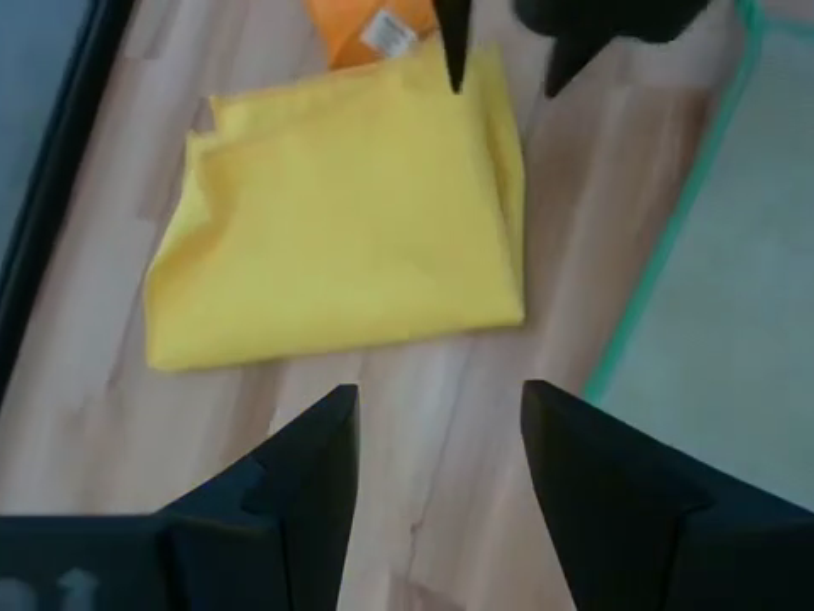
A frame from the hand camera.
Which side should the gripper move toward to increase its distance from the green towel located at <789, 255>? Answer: Left.
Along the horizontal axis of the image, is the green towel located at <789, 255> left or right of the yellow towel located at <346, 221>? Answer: Right.
